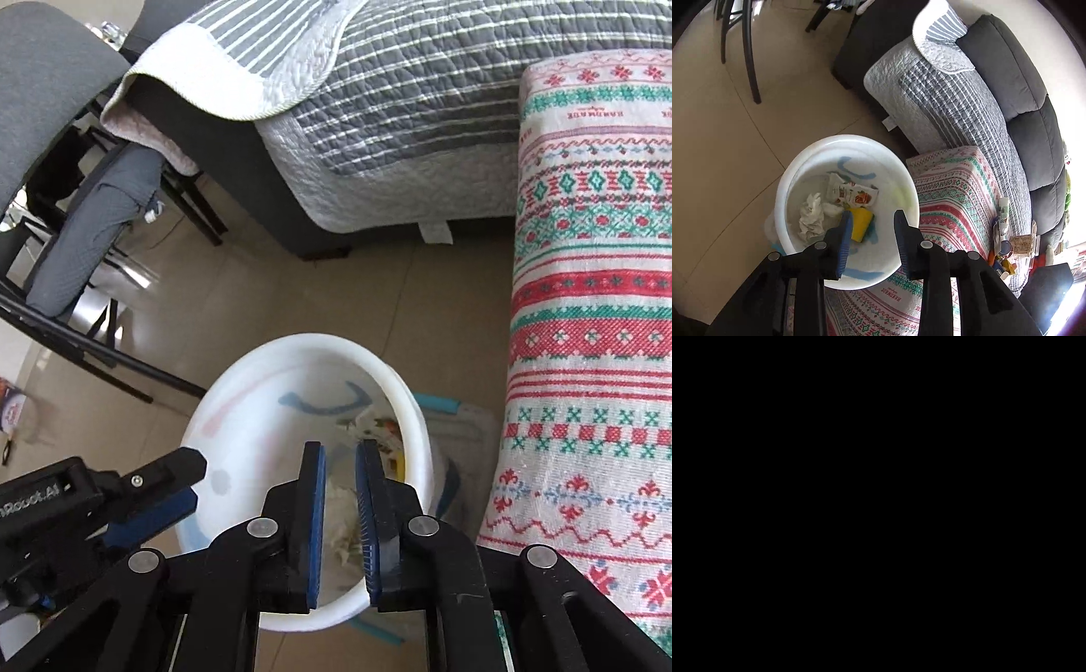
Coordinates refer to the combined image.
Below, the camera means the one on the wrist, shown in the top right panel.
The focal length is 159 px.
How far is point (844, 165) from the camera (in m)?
0.271
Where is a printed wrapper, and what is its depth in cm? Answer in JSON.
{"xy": [852, 194], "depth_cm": 29.7}
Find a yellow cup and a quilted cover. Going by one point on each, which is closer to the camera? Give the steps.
Yellow cup: at (862, 223), depth ≈ 28.1 cm
Quilted cover: at (944, 98), depth ≈ 38.1 cm
Depths: 28.1 < 38.1
Closer to the camera: yellow cup
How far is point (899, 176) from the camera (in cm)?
23.6
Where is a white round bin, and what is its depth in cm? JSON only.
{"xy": [906, 191], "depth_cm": 23.3}
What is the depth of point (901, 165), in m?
0.226
